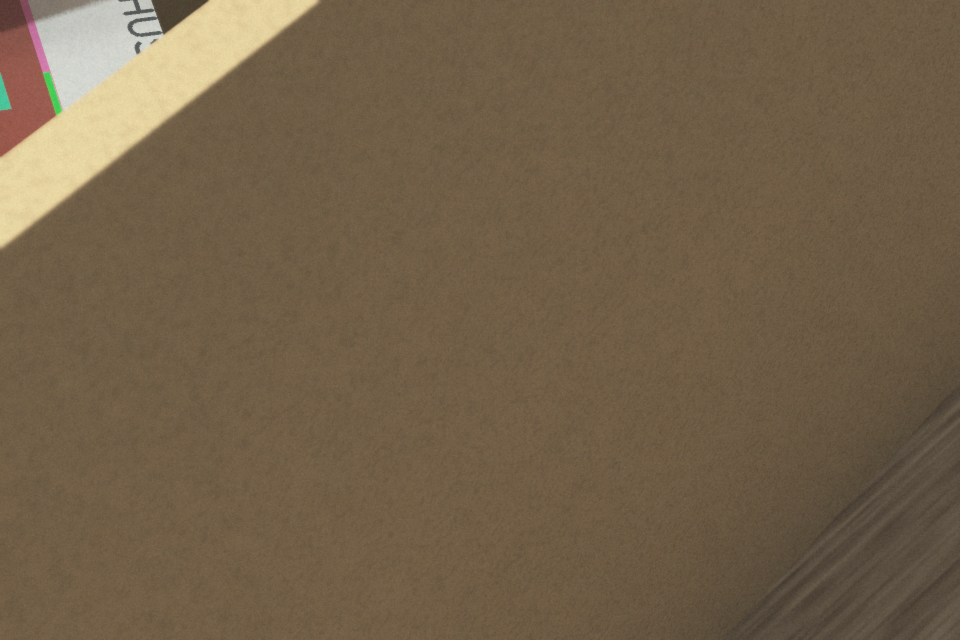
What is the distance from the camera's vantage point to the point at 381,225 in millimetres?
287

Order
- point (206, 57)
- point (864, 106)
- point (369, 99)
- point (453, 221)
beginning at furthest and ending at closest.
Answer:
point (864, 106), point (453, 221), point (369, 99), point (206, 57)

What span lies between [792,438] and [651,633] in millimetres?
42

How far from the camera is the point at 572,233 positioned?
32.8 cm

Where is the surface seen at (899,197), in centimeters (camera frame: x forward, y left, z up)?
(42.1, -7.0, 2.0)

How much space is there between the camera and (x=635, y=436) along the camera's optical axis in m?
0.380

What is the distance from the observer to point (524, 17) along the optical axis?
28.9 centimetres

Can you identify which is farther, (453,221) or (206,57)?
(453,221)

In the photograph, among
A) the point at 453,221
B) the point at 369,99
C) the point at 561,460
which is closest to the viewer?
the point at 369,99

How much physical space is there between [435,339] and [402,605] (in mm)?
49

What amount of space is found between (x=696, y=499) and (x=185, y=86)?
18.9 cm

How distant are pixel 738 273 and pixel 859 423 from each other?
9.4 cm

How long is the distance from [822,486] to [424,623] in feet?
0.441

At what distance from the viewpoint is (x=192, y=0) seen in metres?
0.498

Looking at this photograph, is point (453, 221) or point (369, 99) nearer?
point (369, 99)

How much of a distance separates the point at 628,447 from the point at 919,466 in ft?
0.416

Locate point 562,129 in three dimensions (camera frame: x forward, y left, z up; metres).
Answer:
(0.311, -0.010, 0.023)

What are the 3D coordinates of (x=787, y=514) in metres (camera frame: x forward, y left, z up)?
(0.458, -0.056, -0.035)

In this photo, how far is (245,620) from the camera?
1.013 ft

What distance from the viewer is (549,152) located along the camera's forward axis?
31.1cm

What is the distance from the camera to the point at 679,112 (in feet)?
1.099

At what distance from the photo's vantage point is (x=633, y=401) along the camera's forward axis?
37.3 cm

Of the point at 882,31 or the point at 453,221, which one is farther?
the point at 882,31
